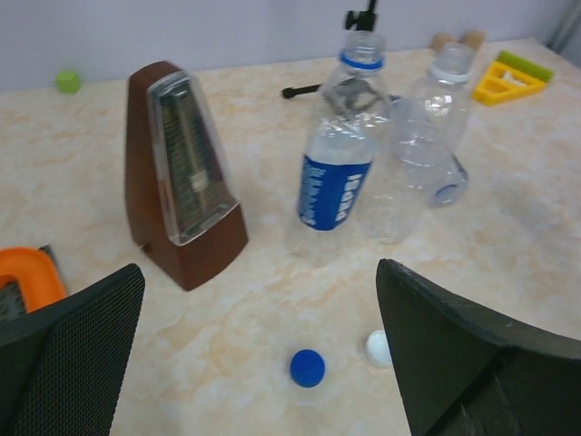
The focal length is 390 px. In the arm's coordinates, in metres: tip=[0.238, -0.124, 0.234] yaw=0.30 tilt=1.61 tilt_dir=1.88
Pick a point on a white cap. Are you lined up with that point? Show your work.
White cap: pixel (378, 351)
Where the gripper would land if it went straight down: (251, 428)
Error right in the picture ≈ 0.110 m
Error up in the picture ≈ 0.058 m
Picture right, in the arm's axes = (cos(yaw), sin(yaw)) = (cos(0.30), sin(0.30)) = (0.955, 0.296)
Picture up, in the arm's axes = (-sin(yaw), cos(yaw)) = (-0.296, 0.955)
Move = error right × picture right + error up × picture up = 0.110 × (0.955, 0.296) + 0.058 × (-0.296, 0.955) = (0.088, 0.088) m
Target = tip + move = (0.238, -0.124) + (0.088, 0.088) = (0.326, -0.036) m
Length of the move = √(0.088² + 0.088²) = 0.124 m
Lined up (within 0.02 m)? 0.124 ≥ 0.02, so no
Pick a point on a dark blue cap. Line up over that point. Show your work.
Dark blue cap: pixel (306, 368)
Where the gripper would land if it went straight down: (251, 428)
Error right in the picture ≈ 0.046 m
Error up in the picture ≈ 0.044 m
Picture right, in the arm's axes = (cos(yaw), sin(yaw)) = (cos(0.30), sin(0.30)) = (0.955, 0.296)
Picture up, in the arm's axes = (-sin(yaw), cos(yaw)) = (-0.296, 0.955)
Move = error right × picture right + error up × picture up = 0.046 × (0.955, 0.296) + 0.044 × (-0.296, 0.955) = (0.031, 0.056) m
Target = tip + move = (0.238, -0.124) + (0.031, 0.056) = (0.269, -0.068) m
Length of the move = √(0.031² + 0.056²) = 0.064 m
Lined up before the move (within 0.02 m)? 0.064 ≥ 0.02, so no
